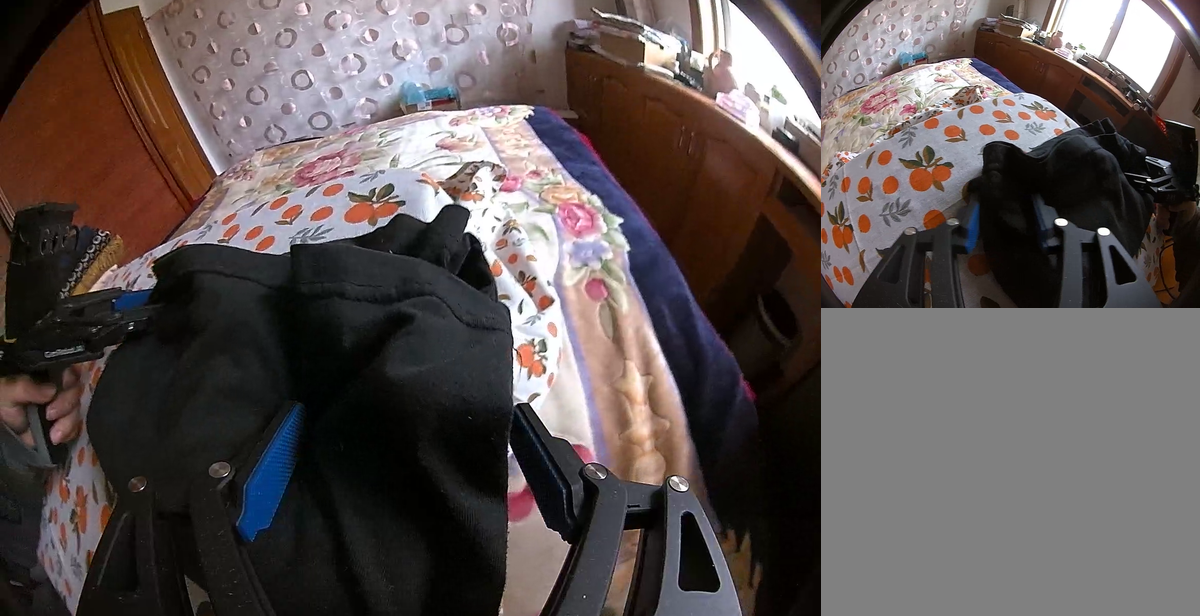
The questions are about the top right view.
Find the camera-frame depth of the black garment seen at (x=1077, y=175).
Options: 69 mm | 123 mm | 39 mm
123 mm
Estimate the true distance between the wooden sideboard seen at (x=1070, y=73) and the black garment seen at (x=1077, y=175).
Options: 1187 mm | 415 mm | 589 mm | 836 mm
1187 mm
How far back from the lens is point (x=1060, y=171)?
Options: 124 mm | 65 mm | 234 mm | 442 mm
124 mm
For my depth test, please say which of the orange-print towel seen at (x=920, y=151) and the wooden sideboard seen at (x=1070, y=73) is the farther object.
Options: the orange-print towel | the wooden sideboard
the wooden sideboard
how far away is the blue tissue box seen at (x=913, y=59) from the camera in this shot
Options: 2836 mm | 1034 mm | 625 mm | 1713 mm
1034 mm
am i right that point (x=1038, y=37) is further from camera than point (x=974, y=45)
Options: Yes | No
No
